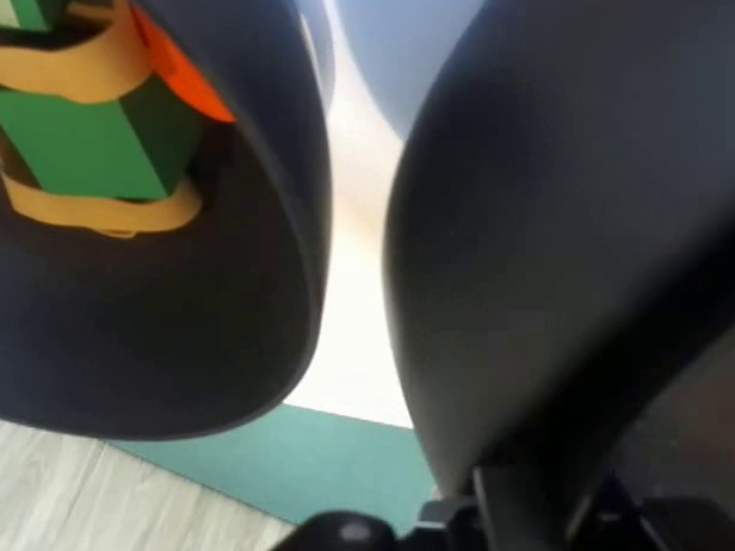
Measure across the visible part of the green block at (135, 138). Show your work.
Real size ≈ 4.3 cm
Opposite edges: (15, 148), (201, 134)
Apparent size = sqrt((201 - 15)^2 + (148 - 134)^2) = 187 px
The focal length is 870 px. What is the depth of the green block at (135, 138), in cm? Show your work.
Distance = focal length * real size / apparent size = 870 * 4.3 / 187 = 20.0 cm
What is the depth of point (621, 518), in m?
0.133
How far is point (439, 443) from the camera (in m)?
0.139
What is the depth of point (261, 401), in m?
0.188
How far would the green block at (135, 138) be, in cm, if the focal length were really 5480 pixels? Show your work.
Distance = focal length * real size / apparent size = 5480 * 4.3 / 187 = 126.0 cm
